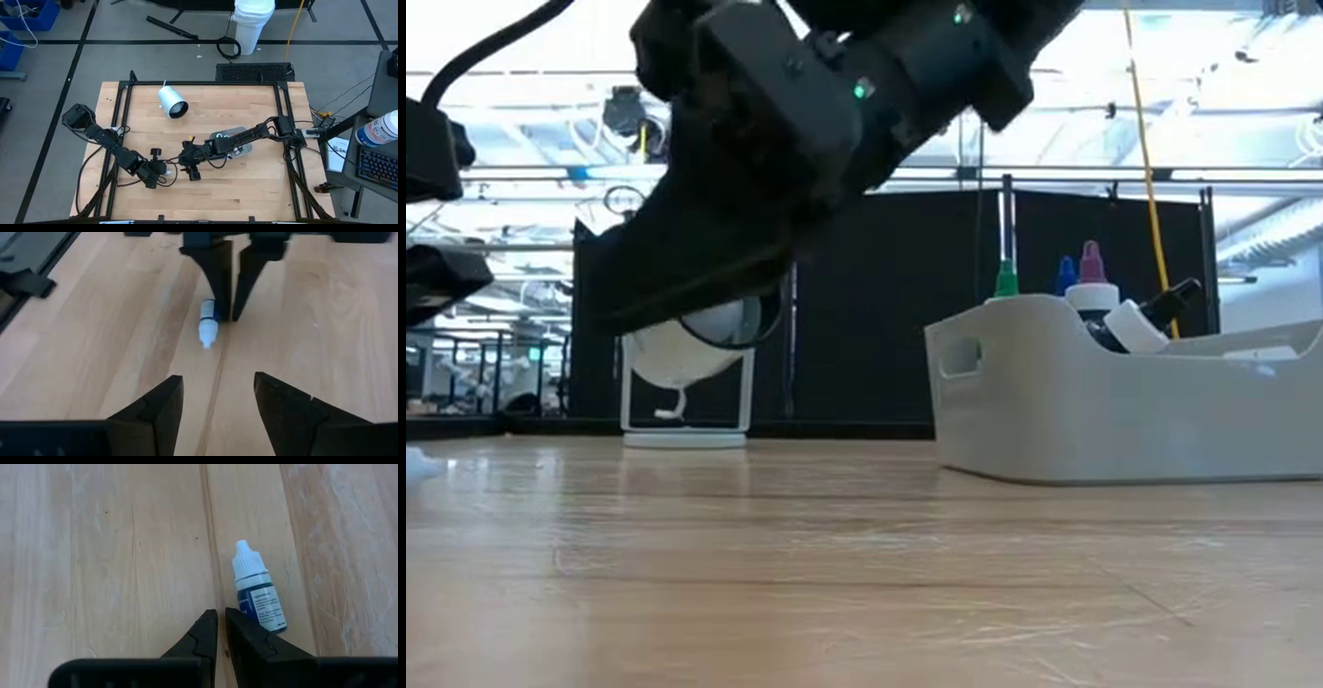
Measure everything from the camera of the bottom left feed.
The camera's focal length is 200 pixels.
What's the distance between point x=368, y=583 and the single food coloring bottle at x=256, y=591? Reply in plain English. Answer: Around 2.2 inches.
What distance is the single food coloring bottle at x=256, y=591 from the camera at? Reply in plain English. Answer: I'd estimate 3.8 inches.
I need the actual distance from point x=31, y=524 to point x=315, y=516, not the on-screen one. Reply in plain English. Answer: Around 7.3 inches.
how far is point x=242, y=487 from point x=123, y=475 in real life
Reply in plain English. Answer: About 3.1 inches apart.
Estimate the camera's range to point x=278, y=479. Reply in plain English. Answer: The depth is 4.5 inches.
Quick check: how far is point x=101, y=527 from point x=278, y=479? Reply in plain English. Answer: Close to 4.5 inches.
